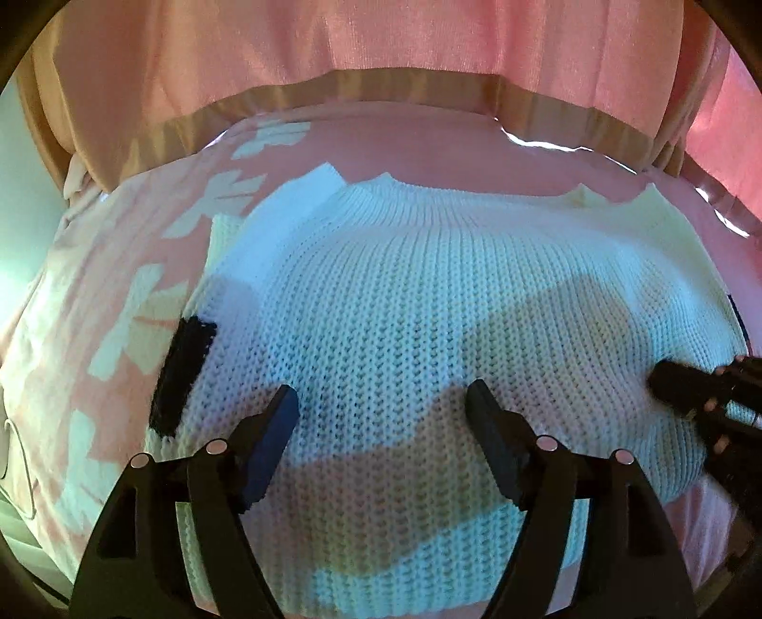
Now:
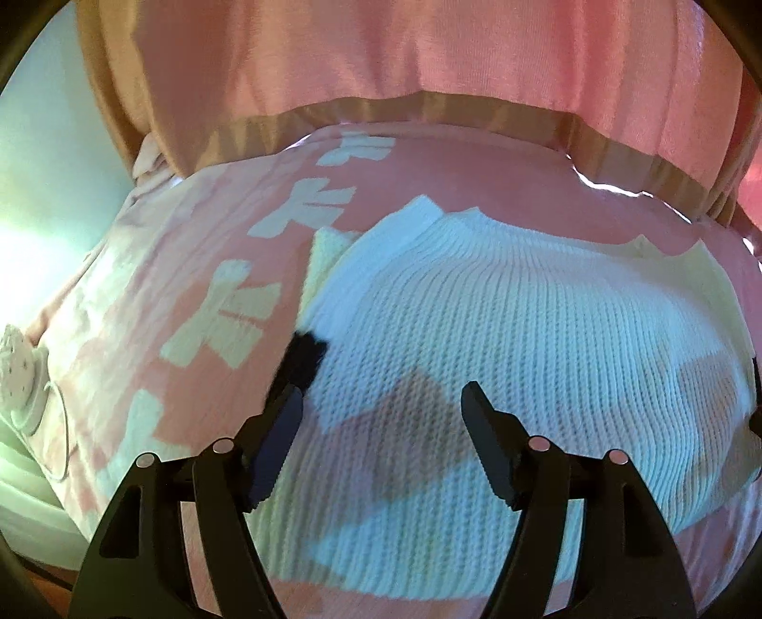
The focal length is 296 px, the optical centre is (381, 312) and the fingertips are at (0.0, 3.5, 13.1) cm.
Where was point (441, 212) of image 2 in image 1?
[345, 182]
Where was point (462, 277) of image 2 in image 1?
[360, 245]
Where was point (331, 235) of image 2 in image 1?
[226, 217]
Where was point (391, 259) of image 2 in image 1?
[286, 234]
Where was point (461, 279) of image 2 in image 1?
[359, 247]
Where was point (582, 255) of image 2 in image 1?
[512, 209]
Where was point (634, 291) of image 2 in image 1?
[575, 240]
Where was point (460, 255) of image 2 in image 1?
[363, 222]
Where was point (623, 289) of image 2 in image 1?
[561, 239]
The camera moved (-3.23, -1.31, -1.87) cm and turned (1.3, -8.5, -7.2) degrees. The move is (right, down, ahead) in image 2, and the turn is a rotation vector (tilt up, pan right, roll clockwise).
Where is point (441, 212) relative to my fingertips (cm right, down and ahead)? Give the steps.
Same point in image 1: (345, 182)
Lens distortion: too large to triangulate
Estimated depth: about 23.2 cm
Right of the camera: about 5.0 cm
Down from the camera: about -8.3 cm
From the fingertips = (right, down, depth) - fingertips = (5.0, -8.3, 23.2) - (0.0, 3.5, 13.1) = (5.0, -11.8, 10.1) cm
Would the fingertips close on that exact spot? no
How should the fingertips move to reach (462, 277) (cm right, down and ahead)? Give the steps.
Same point in image 1: (360, 245)
Lens distortion: small
Without the rotation = (360, 245) rotated by (-1.3, 8.5, 7.2) degrees = (412, 253)
Shift in x = 412 - 462 = -50 px
Pixels from centre = 412 - 381 = 31 px
Depth = (focal length * move right - pixels from centre * move ahead) / shift = (296 * (-3.23) - 31 * (-1.87)) / (-50) = (-956.08 - (-57.97)) / (-50) = -898.11 / (-50) = 18.0 cm
Right of the camera: about 5.1 cm
Down from the camera: about -2.2 cm
From the fingertips = (right, down, depth) - fingertips = (5.1, -2.2, 18.0) - (0.0, 3.5, 13.1) = (5.1, -5.7, 4.9) cm
Would the fingertips close on that exact spot? no
